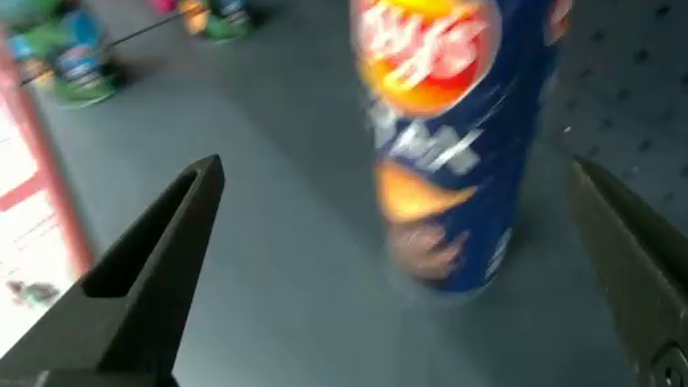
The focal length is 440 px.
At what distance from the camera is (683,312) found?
0.073 metres

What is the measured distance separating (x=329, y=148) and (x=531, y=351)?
0.619 feet

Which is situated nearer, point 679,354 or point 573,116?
point 679,354

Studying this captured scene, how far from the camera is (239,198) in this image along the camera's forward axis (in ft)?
1.009

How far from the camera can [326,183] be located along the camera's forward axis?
1.010 ft

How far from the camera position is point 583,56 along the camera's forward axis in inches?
10.34

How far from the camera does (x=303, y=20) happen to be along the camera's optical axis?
1.454ft

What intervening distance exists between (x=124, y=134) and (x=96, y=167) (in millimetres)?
38

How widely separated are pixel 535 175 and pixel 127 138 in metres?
0.315

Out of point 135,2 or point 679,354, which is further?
point 135,2

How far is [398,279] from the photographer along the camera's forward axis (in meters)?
0.256

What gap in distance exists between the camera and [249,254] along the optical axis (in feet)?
0.912

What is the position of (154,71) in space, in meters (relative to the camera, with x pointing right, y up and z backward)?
(-0.177, 0.115, -0.416)

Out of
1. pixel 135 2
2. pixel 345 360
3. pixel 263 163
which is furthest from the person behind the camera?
pixel 135 2

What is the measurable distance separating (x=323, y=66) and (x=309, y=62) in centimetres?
1.6

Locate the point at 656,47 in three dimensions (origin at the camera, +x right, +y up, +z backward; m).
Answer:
(0.164, 0.077, -0.222)

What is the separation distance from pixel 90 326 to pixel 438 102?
10.5cm

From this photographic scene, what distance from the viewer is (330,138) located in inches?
13.20

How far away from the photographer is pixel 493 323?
0.765 feet

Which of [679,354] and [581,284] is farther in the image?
[581,284]

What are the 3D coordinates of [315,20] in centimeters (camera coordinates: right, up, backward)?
(-2.7, 17.4, -44.1)

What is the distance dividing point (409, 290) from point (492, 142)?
129 millimetres

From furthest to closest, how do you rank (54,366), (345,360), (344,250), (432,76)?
(344,250), (345,360), (432,76), (54,366)
